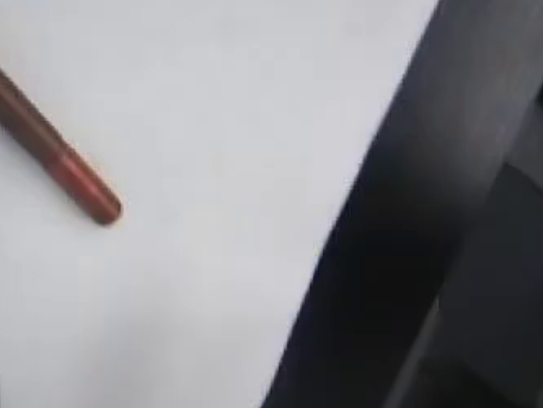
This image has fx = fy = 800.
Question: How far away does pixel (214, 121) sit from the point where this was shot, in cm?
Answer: About 24.5 cm from the camera.

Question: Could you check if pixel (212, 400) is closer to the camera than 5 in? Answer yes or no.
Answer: no

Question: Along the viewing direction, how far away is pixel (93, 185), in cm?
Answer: Somewhere near 22.0 cm.

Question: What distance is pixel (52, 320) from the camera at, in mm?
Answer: Close to 237 mm.

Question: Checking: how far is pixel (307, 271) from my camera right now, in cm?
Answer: The camera is 28.2 cm from pixel (307, 271).

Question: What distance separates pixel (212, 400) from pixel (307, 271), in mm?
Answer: roughly 55 mm

